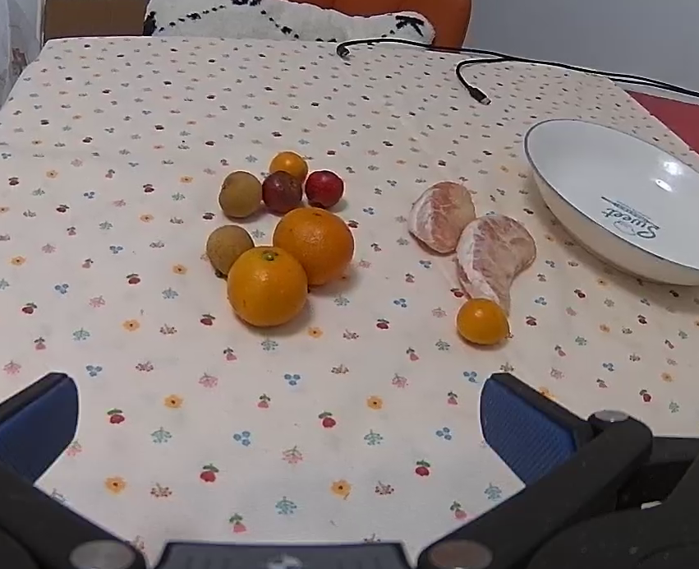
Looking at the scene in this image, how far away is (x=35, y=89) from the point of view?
44.6 centimetres

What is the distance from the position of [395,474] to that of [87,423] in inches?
5.13

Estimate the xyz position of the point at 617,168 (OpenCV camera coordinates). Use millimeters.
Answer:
(239, -97, 499)

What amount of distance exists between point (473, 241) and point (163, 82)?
31.2cm

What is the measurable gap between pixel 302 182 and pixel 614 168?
292mm

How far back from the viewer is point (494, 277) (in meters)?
0.344

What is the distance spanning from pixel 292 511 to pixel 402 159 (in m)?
0.304

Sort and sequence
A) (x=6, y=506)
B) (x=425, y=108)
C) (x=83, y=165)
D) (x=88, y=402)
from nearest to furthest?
(x=6, y=506) → (x=88, y=402) → (x=83, y=165) → (x=425, y=108)

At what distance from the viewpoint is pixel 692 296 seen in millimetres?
399

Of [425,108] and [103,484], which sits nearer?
[103,484]

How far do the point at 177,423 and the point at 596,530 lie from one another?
0.209 meters

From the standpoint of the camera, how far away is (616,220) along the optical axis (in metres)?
0.450

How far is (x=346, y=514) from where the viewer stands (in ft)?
0.759

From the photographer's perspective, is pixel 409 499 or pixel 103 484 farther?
pixel 409 499

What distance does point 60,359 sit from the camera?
0.255 metres

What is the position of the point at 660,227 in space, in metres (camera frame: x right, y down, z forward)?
(0.258, -0.042, 0.457)

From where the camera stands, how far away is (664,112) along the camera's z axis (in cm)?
73.9

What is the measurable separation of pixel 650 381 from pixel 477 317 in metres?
0.117

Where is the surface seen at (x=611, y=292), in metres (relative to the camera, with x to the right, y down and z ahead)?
(0.175, 0.008, 0.382)

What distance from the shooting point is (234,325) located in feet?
0.974

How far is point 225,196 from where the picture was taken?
35.2 centimetres

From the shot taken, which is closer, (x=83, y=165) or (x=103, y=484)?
(x=103, y=484)

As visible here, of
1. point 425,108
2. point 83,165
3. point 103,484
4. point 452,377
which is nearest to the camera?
point 103,484
